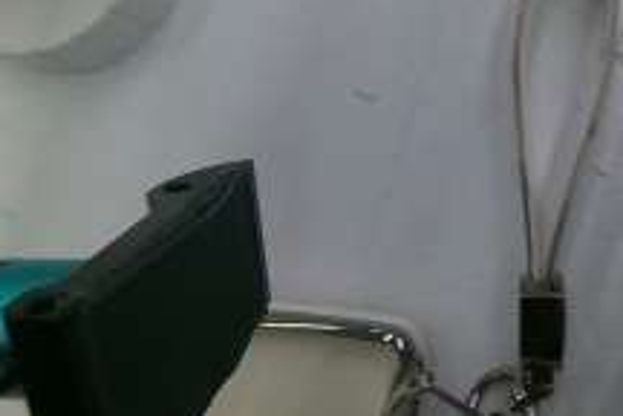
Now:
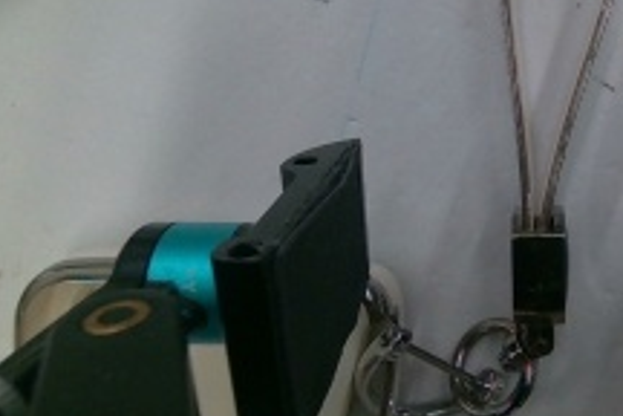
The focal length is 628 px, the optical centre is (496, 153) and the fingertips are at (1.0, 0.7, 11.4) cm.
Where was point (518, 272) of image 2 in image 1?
[524, 327]
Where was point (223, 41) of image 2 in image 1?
[286, 129]
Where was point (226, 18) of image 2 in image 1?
[289, 111]
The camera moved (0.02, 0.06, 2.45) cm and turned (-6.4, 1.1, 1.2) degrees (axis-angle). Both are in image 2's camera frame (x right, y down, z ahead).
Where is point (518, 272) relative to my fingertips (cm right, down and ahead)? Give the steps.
Match in image 1: (524, 327)
Lens distortion: small
Without the rotation = (524, 327) rotated by (6.4, -1.1, -1.2) degrees = (514, 253)
Disparity in y = 253 − 272 = -19 px
Pixels from centre = 253 − 153 = 100 px
Depth = (focal length × move down − pixels from centre × move ahead) / disparity = (628 × 0.06 − 100 × 2.45) / (-19) = (37.68 − 245) / (-19) = -207.32 / (-19) = 10.9 cm
Right of the camera = (x − centre x) × depth / focal length = (518 − 496) × 10.9 / 628 = 0.4 cm
Down from the camera = (y − centre y) × depth / focal length = (272 − 153) × 10.9 / 628 = 2.1 cm
Offset = (right, down, depth) − fingertips = (0.4, 2.1, 10.9) − (1.0, 0.7, 11.4) = (-0.6, 1.4, -0.5) cm
Would the fingertips close on that exact spot? maybe
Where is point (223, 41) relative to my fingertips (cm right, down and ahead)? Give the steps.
Match in image 1: (286, 129)
Lens distortion: small
Without the rotation = (286, 129) rotated by (6.4, -1.1, -1.2) degrees = (269, 62)
Disparity in x = 269 − 223 = 46 px
Pixels from centre = 269 − 496 = -227 px
Depth = (focal length × move right − pixels from centre × move ahead) / disparity = (628 × 0.02 − (-227) × 2.45) / 46 = (12.56 − (-556.15)) / 46 = 568.71 / 46 = 12.4 cm
Right of the camera = (x − centre x) × depth / focal length = (223 − 496) × 12.4 / 628 = -5.4 cm
Down from the camera = (y − centre y) × depth / focal length = (41 − 153) × 12.4 / 628 = -2.2 cm
Offset = (right, down, depth) − fingertips = (-5.4, -2.2, 12.4) − (1.0, 0.7, 11.4) = (-6.4, -2.9, 1.0) cm
Would the fingertips close on that exact spot? no
